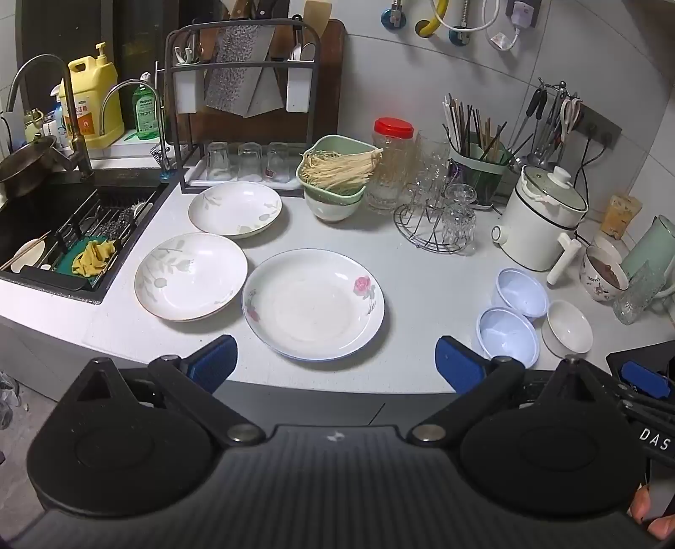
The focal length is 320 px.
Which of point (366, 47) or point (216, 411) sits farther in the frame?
point (366, 47)

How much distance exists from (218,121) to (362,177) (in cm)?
37.3

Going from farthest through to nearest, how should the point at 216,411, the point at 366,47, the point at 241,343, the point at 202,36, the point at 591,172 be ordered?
the point at 591,172 > the point at 366,47 > the point at 202,36 > the point at 241,343 > the point at 216,411

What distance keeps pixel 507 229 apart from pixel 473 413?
0.655 metres

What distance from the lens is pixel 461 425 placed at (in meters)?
0.062

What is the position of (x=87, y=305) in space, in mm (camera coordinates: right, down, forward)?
(-413, 65, 399)

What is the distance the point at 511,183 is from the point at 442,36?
44.4cm

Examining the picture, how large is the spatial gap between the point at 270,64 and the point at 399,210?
1.336 feet

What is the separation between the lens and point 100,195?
668 millimetres

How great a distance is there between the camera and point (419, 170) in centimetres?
62.4

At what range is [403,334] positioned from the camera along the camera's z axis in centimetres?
45.5

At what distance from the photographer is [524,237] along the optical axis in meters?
0.577

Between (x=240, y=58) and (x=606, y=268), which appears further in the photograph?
(x=606, y=268)

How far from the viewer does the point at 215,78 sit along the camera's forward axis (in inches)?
19.26

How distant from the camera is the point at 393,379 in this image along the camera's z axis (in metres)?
0.398

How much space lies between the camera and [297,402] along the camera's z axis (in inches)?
15.31

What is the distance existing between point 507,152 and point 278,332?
0.682 m

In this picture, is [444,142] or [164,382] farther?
[444,142]

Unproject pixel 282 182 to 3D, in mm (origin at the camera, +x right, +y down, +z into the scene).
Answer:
(-127, -192, 704)

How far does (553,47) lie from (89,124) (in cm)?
128.4

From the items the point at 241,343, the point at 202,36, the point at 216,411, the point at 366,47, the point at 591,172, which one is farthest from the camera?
the point at 591,172

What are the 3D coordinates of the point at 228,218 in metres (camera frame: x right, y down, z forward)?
(-0.217, -0.095, 0.599)

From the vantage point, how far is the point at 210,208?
23.65 inches
